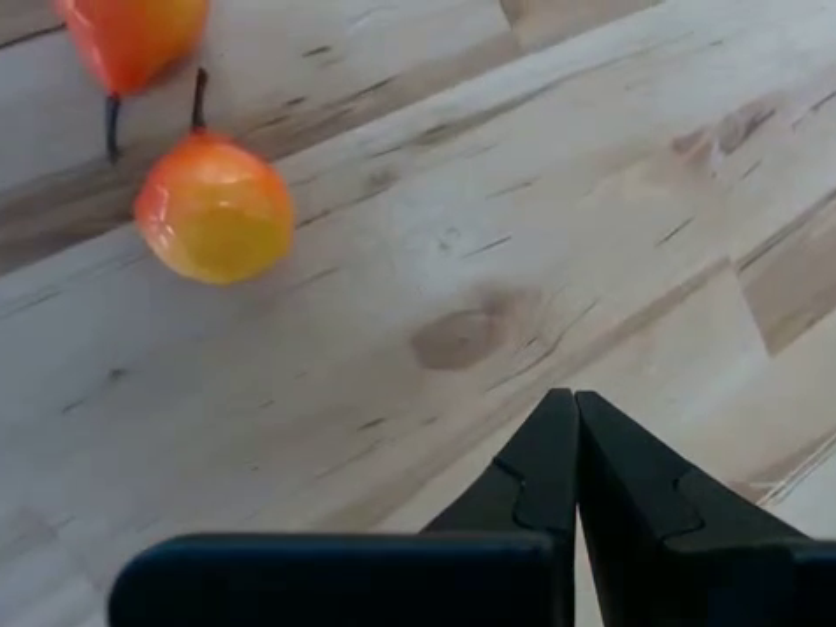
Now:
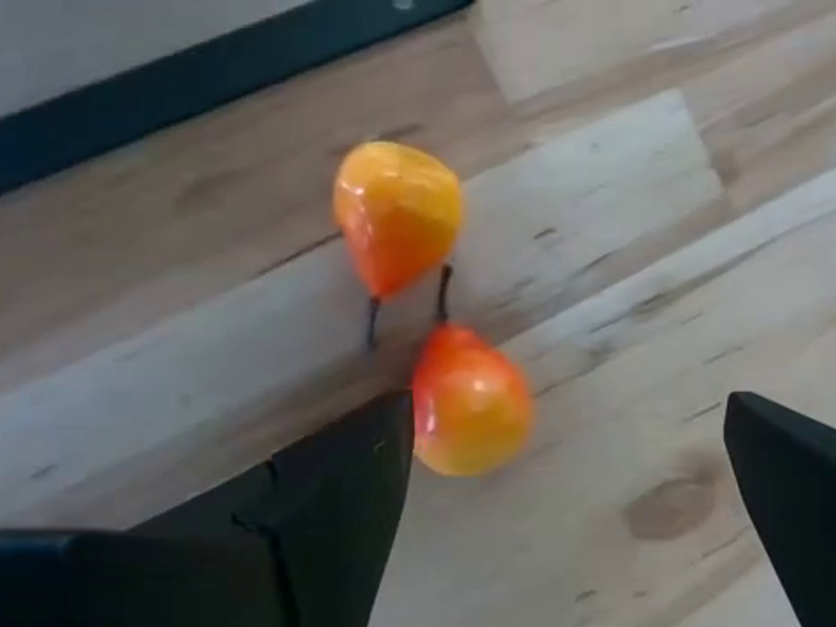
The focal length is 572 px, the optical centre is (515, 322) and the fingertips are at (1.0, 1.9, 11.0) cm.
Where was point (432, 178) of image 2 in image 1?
out of view
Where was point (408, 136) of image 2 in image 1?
out of view
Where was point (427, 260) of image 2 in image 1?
[166, 52]
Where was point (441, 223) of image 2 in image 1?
[175, 6]
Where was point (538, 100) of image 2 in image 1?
out of view
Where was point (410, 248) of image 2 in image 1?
[140, 34]
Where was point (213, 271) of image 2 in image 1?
out of view
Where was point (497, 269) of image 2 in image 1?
[264, 84]
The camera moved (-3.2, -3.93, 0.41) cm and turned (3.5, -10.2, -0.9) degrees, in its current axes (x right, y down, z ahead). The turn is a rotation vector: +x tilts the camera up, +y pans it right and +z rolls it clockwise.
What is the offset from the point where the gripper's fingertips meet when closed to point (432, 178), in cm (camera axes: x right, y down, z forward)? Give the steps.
In image 1: out of view, so can't triangulate
Depth: about 12.9 cm
Right of the camera = (x - centre x) * depth / focal length = (432 - 515) * 12.9 / 572 = -1.9 cm
Down from the camera = (y - centre y) * depth / focal length = (178 - 322) * 12.9 / 572 = -3.2 cm
Offset = (right, down, depth) - fingertips = (-1.9, -3.2, 12.9) - (1.0, 1.9, 11.0) = (-2.9, -5.1, 1.9) cm
Is that point where the fingertips would close? no
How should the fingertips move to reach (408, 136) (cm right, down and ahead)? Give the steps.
In image 1: out of view, so can't triangulate
Depth: about 15.1 cm
Right of the camera = (x - centre x) * depth / focal length = (408 - 515) * 15.1 / 572 = -2.8 cm
Down from the camera = (y - centre y) * depth / focal length = (136 - 322) * 15.1 / 572 = -4.9 cm
Offset = (right, down, depth) - fingertips = (-2.8, -4.9, 15.1) - (1.0, 1.9, 11.0) = (-3.8, -6.8, 4.1) cm
Is that point where the fingertips would close? no
